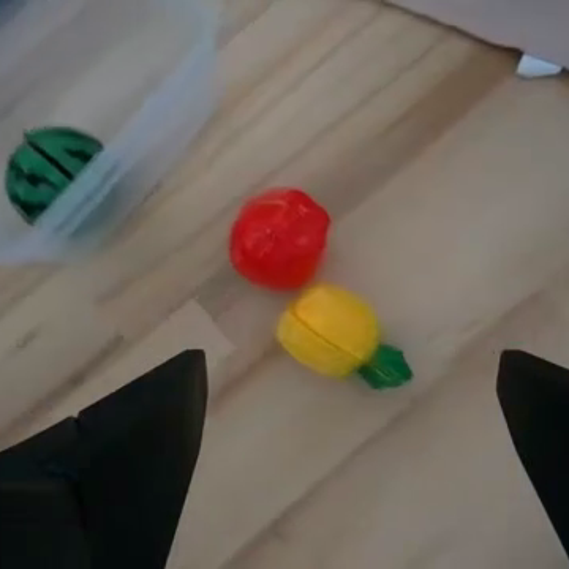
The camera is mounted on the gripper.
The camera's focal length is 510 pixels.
Only counting the approach direction, the red fruit located at column 277, row 237 is forward of the fingertip plane by 16.0 cm.
I can touch the tub located at column 141, row 143 with my fingertips by moving 11.5 cm to the left, 3.2 cm up and 23.4 cm forward.
For the fingers to line up with the red fruit located at column 277, row 237, the hand should shift 2.7 cm to the left.
